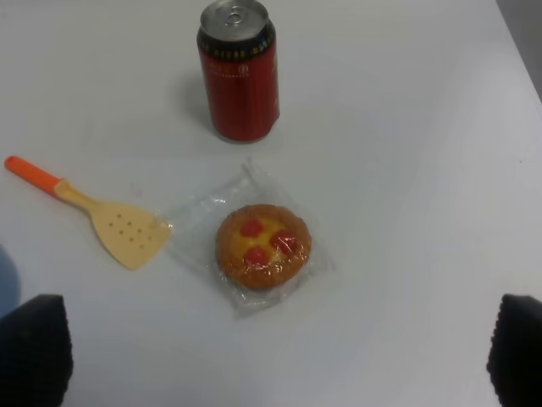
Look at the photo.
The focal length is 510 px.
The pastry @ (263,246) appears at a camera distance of 386 mm.
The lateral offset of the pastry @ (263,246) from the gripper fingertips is 2 mm left.
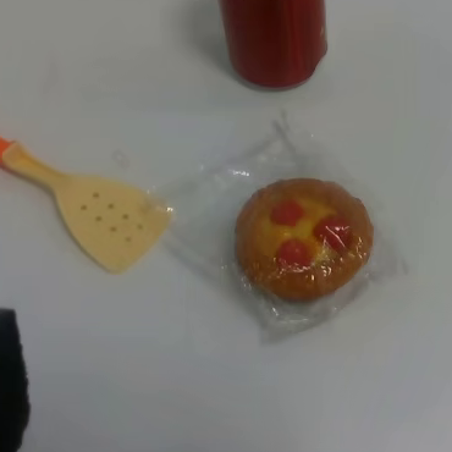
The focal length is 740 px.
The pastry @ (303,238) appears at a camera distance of 386 mm.
